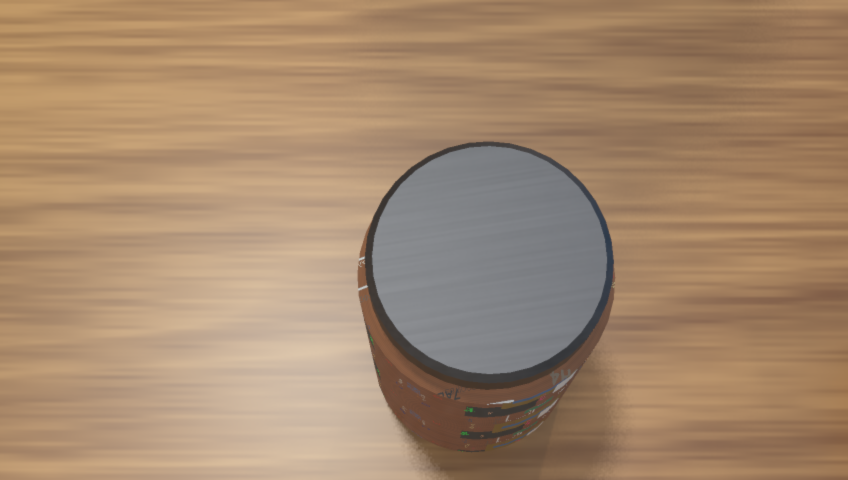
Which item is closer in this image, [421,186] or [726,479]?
[421,186]

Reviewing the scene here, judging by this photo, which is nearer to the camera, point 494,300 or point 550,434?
point 494,300

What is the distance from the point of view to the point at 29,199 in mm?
499

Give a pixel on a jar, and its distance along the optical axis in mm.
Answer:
(483, 292), 341 mm

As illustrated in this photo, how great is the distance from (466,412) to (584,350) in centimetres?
3.9

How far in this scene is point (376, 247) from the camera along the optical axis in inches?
13.55

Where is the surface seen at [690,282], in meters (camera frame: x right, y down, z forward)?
(0.096, 0.015, 0.490)

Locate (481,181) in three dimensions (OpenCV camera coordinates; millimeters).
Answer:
(15, -15, 349)

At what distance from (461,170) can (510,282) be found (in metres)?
0.032

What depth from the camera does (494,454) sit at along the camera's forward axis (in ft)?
1.558

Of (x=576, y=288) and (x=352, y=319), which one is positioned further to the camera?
(x=352, y=319)

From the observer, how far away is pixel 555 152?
0.503 m

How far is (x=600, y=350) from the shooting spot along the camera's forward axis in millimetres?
484

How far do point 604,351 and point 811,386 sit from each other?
0.074 meters

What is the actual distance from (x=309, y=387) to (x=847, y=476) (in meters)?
0.191

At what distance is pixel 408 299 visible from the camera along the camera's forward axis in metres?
0.341

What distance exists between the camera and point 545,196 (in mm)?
348

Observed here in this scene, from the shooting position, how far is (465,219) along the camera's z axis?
1.135 feet
